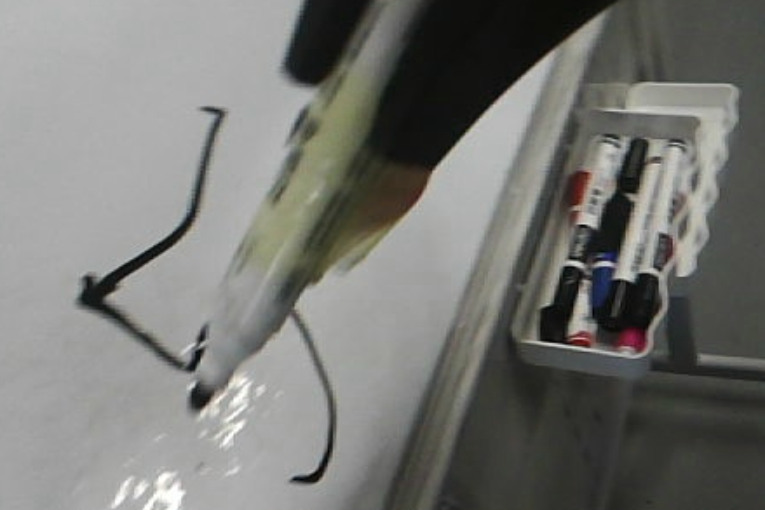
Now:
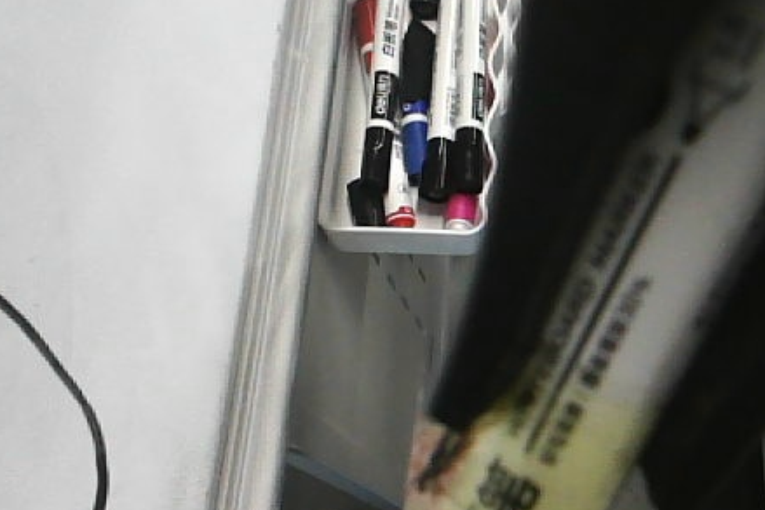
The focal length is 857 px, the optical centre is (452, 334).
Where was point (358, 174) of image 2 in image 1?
[550, 303]
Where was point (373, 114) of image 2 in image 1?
[570, 256]
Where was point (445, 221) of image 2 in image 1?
[615, 347]
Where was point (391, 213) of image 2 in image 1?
[571, 335]
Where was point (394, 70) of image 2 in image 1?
[594, 225]
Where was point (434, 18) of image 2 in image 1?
[635, 190]
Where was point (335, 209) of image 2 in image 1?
[526, 328]
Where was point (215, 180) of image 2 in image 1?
[441, 264]
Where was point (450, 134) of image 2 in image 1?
[631, 278]
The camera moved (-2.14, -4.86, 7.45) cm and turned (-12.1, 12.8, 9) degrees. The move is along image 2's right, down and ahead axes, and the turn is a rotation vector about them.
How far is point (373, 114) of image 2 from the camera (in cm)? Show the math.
Same point in image 1: (570, 256)
Lens distortion: small
With the camera's turn undone = (570, 256) rotated by (12.1, -12.8, -9) degrees = (350, 65)
Disparity in y = 65 − 114 = -49 px
Pixels from centre = 65 − 334 = -269 px
Depth = (focal length × move down − pixels from centre × move ahead) / disparity = (857 × (-4.86) − (-269) × 7.45) / (-49) = (-4165.02 − (-2004.05)) / (-49) = -2160.97 / (-49) = 44.1 cm
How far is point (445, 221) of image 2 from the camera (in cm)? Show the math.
Same point in image 1: (615, 347)
Lens distortion: small
With the camera's turn undone = (615, 347) rotated by (12.1, -12.8, -9) degrees = (409, 154)
Disparity in y = 154 − 221 = -67 px
Pixels from centre = 154 − 334 = -180 px
Depth = (focal length × move down − pixels from centre × move ahead) / disparity = (857 × (-4.86) − (-180) × 7.45) / (-67) = (-4165.02 − (-1341)) / (-67) = -2824.02 / (-67) = 42.1 cm
